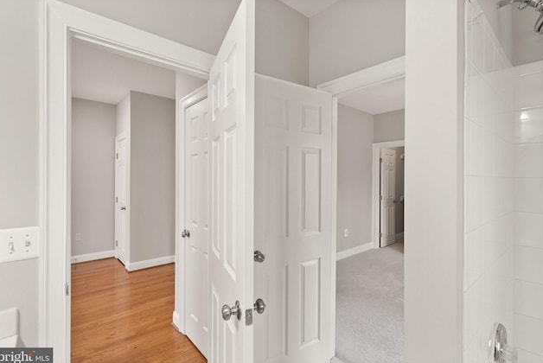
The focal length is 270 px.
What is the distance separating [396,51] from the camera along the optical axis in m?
1.62

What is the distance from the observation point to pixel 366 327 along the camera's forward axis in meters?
2.48

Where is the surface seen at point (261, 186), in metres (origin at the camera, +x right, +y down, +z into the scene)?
(-0.06, 0.03, 1.64)

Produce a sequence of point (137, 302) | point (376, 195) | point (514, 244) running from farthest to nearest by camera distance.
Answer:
1. point (376, 195)
2. point (137, 302)
3. point (514, 244)

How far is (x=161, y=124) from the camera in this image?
4.33 metres

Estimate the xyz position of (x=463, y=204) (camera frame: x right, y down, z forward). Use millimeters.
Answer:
(557, 67, 784)

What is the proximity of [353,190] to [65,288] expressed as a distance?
4450 mm

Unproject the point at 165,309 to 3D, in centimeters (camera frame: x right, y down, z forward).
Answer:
(-111, 134, 280)

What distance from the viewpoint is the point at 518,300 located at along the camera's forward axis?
133 centimetres

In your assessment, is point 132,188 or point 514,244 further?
point 132,188

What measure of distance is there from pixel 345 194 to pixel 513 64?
3.49 m

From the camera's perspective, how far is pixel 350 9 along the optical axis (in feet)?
6.18

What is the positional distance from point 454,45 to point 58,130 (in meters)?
1.47

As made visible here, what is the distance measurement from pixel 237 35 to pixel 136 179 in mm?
3656

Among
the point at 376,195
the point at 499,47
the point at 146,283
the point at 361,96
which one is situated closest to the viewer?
the point at 499,47

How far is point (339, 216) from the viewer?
460 cm

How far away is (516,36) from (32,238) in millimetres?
2438

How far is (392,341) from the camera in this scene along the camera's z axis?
7.44 feet

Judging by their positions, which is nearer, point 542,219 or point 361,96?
point 542,219

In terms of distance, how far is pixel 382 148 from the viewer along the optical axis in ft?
17.6

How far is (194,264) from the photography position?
2.27m

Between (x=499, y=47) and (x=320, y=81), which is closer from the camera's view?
(x=499, y=47)

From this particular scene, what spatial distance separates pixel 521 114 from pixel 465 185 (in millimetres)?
912
